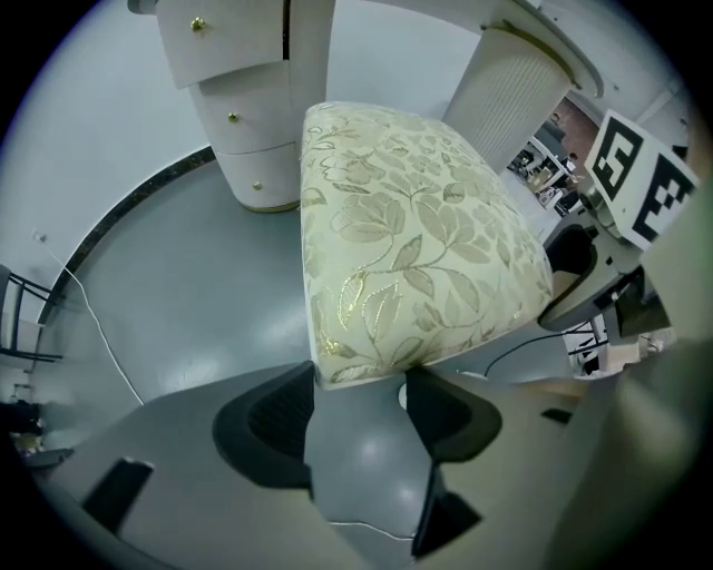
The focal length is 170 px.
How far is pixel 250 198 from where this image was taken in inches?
19.67

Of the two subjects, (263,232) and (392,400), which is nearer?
(392,400)

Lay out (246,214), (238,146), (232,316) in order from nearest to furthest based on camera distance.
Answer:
(238,146) < (232,316) < (246,214)

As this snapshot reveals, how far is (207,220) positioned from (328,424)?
842mm

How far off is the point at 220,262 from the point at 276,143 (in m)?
0.42

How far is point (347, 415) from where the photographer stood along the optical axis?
387 mm

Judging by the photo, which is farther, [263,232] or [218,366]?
[263,232]

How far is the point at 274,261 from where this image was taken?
510mm

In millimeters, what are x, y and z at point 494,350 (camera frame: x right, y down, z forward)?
(490, 237, 488)

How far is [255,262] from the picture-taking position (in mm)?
499

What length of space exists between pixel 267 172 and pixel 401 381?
28.95 inches

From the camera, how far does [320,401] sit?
15.39 inches

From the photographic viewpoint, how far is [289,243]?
541mm

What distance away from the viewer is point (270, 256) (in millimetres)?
514

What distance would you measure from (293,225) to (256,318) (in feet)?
1.14

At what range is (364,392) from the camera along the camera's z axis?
0.42m

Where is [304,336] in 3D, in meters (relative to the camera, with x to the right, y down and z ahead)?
(-0.149, 0.145, 0.444)

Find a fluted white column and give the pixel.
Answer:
(508,95)
